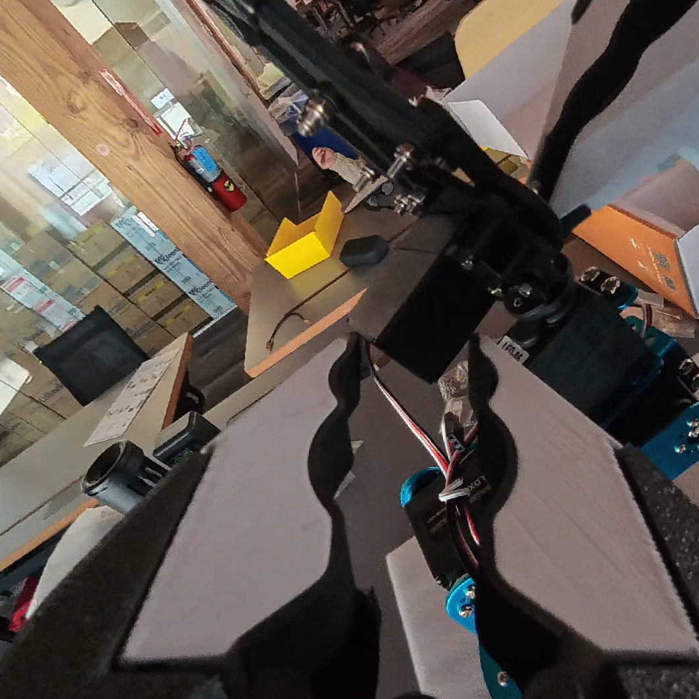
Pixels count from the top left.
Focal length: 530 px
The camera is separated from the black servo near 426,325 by 13.1 cm.
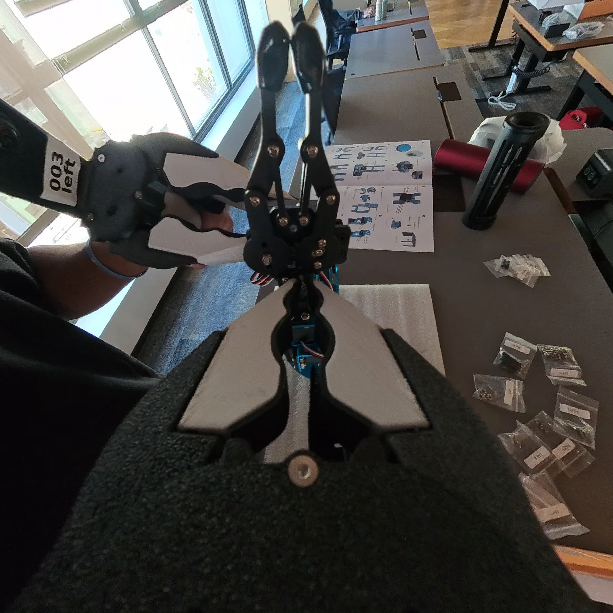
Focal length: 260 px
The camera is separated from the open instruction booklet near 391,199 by 58.9 cm.
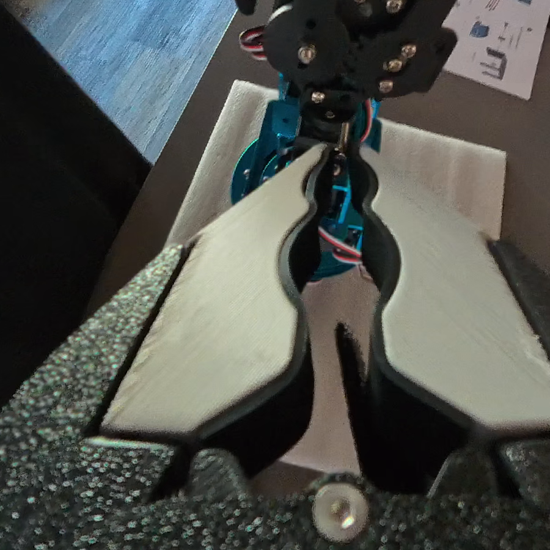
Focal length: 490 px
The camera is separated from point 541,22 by 50.4 cm.
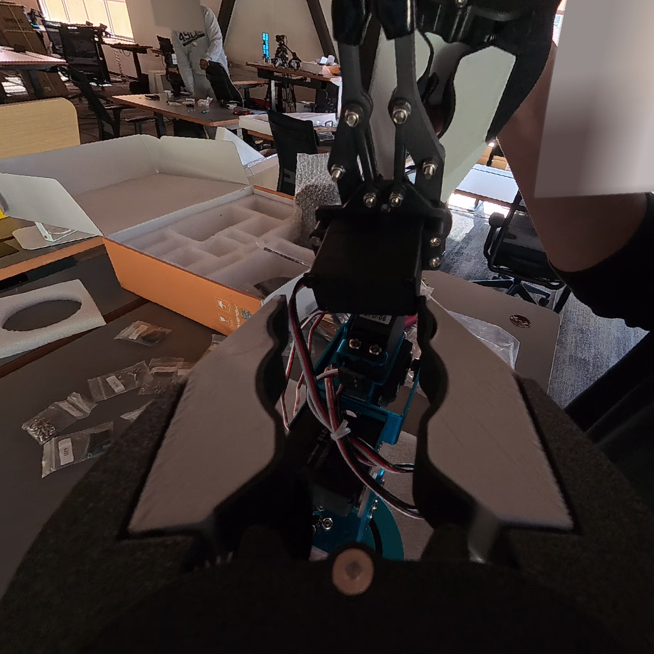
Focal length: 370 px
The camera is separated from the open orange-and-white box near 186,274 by 50.9 cm.
